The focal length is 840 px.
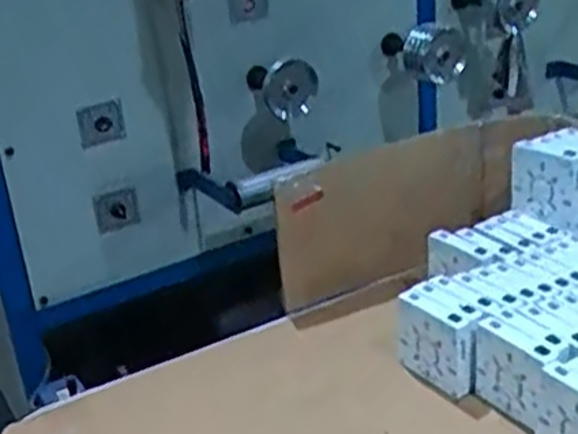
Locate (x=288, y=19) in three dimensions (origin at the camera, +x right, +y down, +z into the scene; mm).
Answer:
(-2, -421, 1786)

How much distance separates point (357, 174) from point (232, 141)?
2.693 feet

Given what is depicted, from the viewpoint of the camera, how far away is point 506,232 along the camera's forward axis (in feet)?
3.22

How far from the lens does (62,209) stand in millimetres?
1656

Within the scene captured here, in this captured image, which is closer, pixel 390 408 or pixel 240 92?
pixel 390 408

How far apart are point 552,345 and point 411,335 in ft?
0.52

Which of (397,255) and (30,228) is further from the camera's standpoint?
(30,228)

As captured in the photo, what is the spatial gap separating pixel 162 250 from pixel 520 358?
1.02 m

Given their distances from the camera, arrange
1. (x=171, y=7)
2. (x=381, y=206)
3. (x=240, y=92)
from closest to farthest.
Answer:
(x=381, y=206) < (x=171, y=7) < (x=240, y=92)

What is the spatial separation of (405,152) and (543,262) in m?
0.21

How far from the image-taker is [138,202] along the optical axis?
65.83 inches

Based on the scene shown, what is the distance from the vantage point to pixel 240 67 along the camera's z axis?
179.0 cm

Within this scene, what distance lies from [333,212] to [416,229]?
0.410ft

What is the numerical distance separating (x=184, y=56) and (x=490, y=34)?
707 millimetres

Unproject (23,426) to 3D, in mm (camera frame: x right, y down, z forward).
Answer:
(-282, 223, 877)

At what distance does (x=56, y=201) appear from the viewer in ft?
5.41

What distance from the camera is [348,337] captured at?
962mm

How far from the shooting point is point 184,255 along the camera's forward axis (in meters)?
1.72

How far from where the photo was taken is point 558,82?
2.11 meters

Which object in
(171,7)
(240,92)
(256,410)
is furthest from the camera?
(240,92)

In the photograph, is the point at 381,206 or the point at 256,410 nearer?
the point at 256,410

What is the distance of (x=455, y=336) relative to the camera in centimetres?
84.0

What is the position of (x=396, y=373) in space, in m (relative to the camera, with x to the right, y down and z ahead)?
(0.113, 0.165, 0.896)
